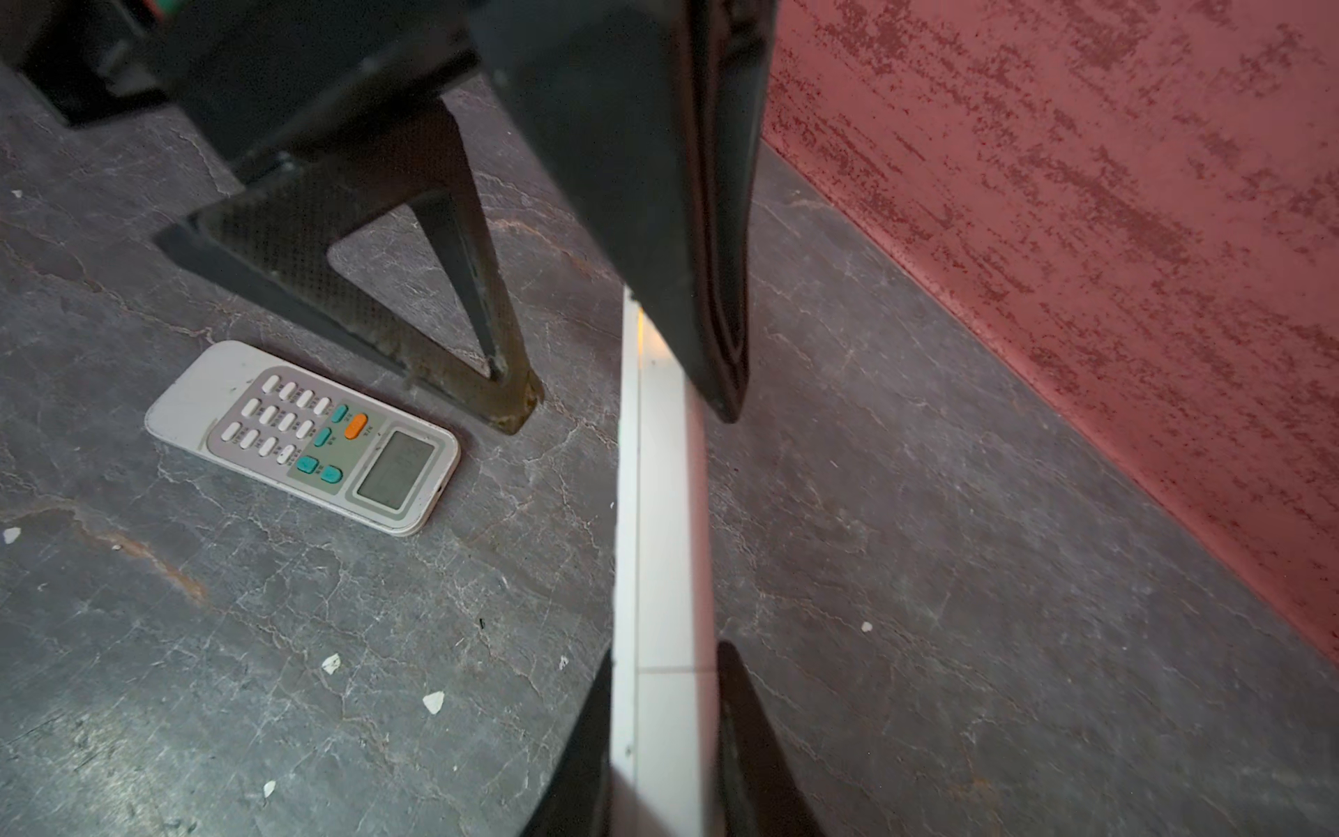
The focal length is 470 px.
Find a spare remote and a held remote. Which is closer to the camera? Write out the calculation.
Spare remote: at (304, 434), depth ≈ 23.5 cm
Held remote: at (663, 508), depth ≈ 8.4 cm
Comparison: 8.4 < 23.5
Answer: held remote
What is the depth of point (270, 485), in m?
0.23
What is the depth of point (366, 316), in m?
0.10
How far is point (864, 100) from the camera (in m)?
0.42
